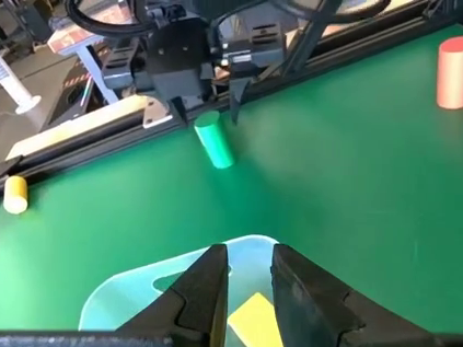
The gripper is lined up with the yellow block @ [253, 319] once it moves 0.5 inches right and 3.9 inches down.
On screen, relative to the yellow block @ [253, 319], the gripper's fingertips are higher.
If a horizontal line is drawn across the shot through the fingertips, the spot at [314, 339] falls below it.
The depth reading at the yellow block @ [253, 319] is 9.2 inches.
